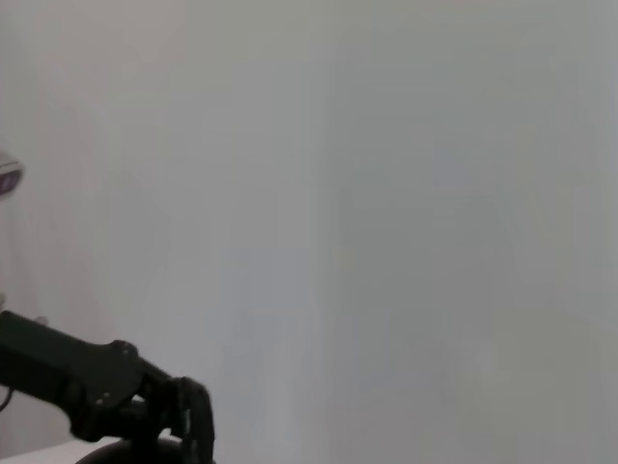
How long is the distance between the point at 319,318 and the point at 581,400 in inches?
9.56

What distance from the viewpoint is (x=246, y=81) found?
2.027 ft

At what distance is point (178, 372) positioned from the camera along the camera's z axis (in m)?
0.737

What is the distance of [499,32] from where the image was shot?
42.3 centimetres

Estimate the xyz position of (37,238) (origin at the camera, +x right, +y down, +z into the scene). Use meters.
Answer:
(-0.482, 0.008, 1.023)

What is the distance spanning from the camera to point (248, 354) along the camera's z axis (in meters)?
0.638

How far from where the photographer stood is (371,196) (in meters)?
0.509

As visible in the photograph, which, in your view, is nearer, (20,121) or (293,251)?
(293,251)

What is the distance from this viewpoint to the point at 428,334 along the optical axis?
1.559 feet

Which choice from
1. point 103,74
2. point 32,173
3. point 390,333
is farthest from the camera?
point 32,173

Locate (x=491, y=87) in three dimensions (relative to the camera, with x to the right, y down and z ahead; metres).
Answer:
(0.128, -0.106, 0.428)

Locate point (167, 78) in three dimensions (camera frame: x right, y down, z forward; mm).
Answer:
(-181, -190, 722)

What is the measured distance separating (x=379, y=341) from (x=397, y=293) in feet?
0.161

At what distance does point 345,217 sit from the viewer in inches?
20.91

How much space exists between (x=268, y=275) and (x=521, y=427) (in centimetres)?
28.6

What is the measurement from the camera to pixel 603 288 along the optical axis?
381mm

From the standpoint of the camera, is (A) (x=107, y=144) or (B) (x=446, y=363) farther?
(A) (x=107, y=144)

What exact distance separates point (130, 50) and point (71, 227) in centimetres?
30.8

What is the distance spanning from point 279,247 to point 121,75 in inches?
14.98

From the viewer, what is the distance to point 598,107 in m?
0.379

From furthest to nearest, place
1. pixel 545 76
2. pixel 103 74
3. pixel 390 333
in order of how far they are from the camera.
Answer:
1. pixel 103 74
2. pixel 390 333
3. pixel 545 76

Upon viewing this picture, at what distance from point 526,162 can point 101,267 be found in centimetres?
65.4

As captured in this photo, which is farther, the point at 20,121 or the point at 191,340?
the point at 20,121
